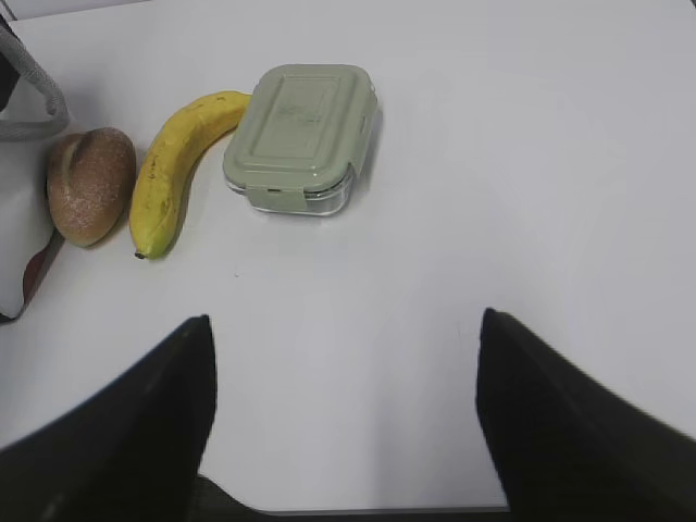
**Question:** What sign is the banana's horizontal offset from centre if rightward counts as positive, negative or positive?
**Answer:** negative

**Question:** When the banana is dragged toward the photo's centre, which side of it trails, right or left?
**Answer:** left

